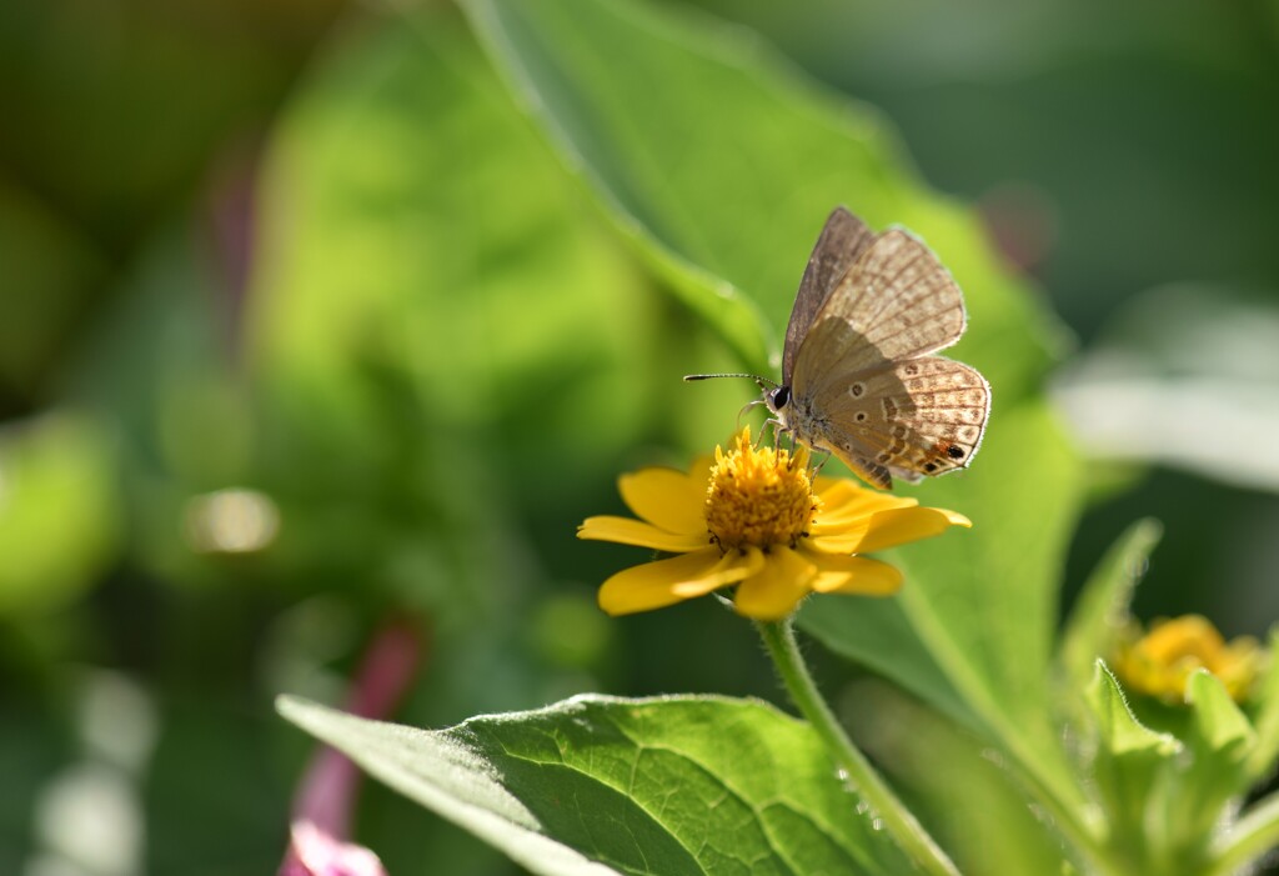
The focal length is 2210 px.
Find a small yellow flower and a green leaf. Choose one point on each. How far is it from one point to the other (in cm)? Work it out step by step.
Small yellow flower: at (757, 532), depth ~ 14.0 cm
Green leaf: at (626, 784), depth ~ 13.0 cm
Offset across the image ~ 1.7 cm
Depth offset = 14.0 - 13.0 = 1.0 cm
Distance = sqrt(offset across the image**2 + depth offset**2) = sqrt(1.7**2 + 1.0**2) = 2.0 cm
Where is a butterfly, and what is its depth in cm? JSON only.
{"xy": [877, 359], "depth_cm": 15.0}
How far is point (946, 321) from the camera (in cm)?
14.6
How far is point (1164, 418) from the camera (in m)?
0.217
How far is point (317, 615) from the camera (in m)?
0.214
